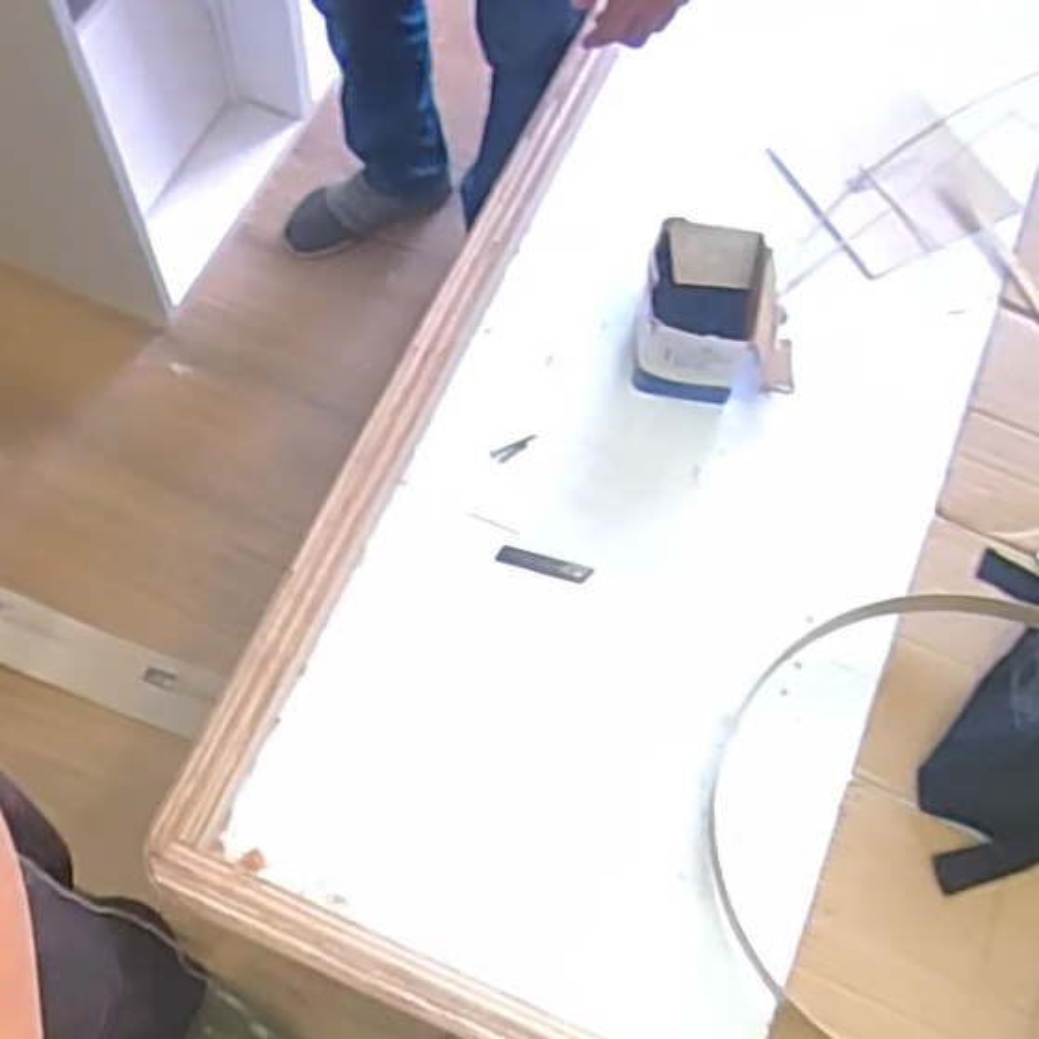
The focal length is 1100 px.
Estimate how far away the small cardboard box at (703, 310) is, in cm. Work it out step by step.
Edges: (713, 225), (713, 404)
Real size ≈ 16.5 cm
Size in the image = 404 − 225 = 179 px
Depth = focal length × real size / size in the image = 1100 × 16.5 / 179 = 101.4 cm
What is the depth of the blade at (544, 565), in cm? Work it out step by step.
Edges: (497, 552), (589, 578)
Real size ≈ 8.4 cm
Size in the image = √((589 − 497)² + (578 − 552)²) = 96 px
Depth = focal length × real size / size in the image = 1100 × 8.4 / 96 = 96.2 cm
